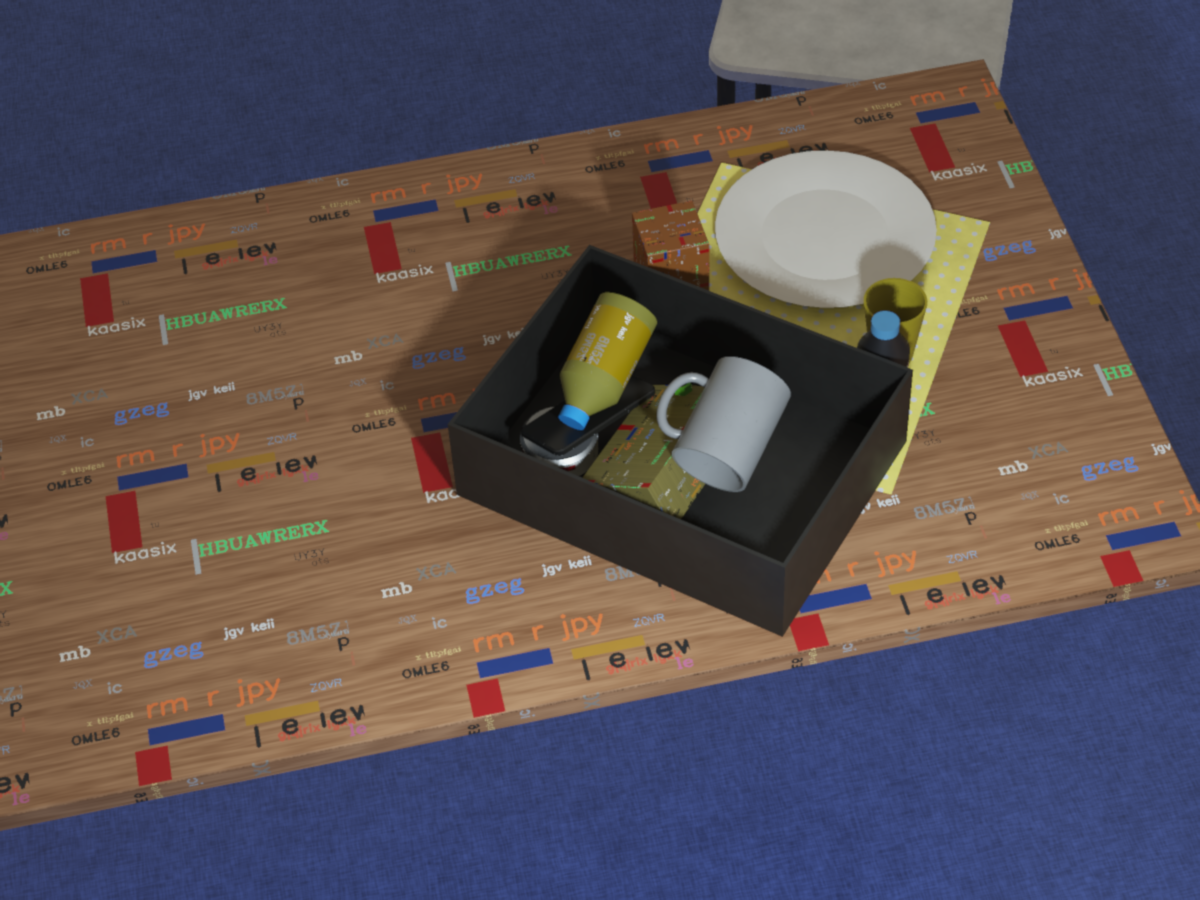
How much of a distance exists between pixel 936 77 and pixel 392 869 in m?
1.29

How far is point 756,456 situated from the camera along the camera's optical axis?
8.341 feet

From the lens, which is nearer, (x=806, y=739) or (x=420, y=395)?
(x=420, y=395)

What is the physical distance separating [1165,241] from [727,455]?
177.0cm

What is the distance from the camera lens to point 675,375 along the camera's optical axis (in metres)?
2.77

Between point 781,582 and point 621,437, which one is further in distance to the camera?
point 621,437

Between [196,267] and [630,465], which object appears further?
[196,267]

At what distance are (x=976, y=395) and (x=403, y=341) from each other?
25.93 inches

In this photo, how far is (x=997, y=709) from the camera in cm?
347.7

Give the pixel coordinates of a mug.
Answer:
(726, 422)

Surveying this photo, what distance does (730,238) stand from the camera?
289.6 centimetres

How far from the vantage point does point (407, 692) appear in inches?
99.17

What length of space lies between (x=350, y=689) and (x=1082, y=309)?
96.0 cm

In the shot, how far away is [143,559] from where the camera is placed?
2.64 metres

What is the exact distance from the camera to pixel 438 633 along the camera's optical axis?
2.56 m

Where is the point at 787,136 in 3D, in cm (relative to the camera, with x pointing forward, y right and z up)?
(302.7, 23.2, 38.8)

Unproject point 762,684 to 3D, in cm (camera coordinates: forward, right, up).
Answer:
(351.9, 23.4, -33.7)

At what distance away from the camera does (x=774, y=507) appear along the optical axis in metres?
2.65
